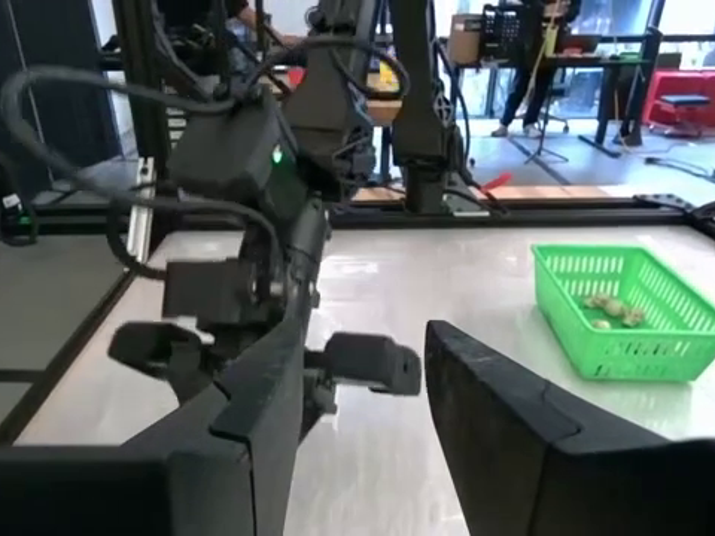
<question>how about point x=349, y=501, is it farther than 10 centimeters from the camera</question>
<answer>Yes</answer>
